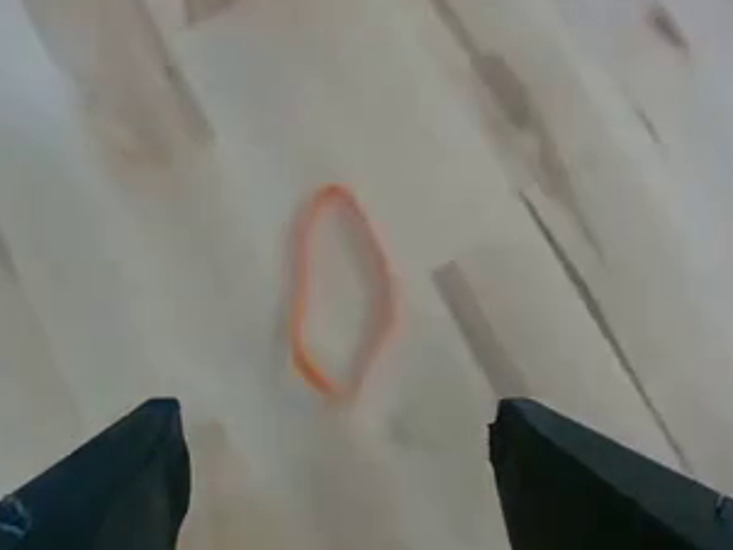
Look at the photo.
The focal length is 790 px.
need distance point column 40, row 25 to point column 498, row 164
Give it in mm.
roughly 184 millimeters
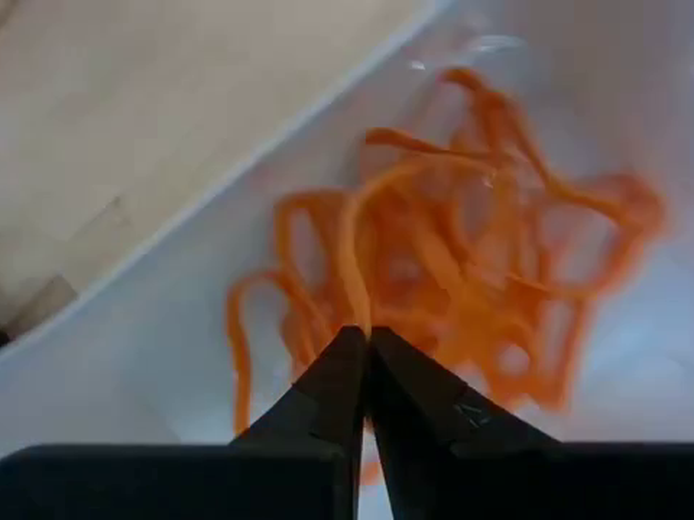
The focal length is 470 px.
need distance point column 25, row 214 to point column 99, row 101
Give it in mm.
roughly 50 millimeters
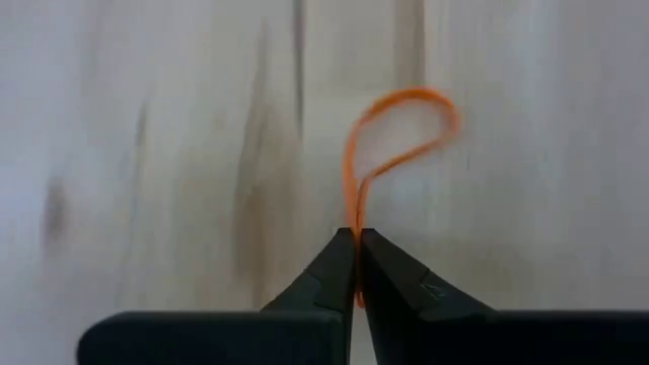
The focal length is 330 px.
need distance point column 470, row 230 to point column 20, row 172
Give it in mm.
roughly 157 millimeters
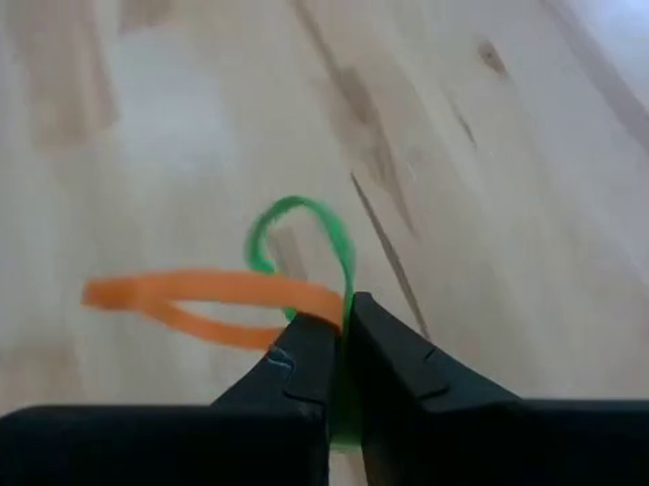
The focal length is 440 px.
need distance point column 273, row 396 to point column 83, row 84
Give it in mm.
roughly 212 millimeters
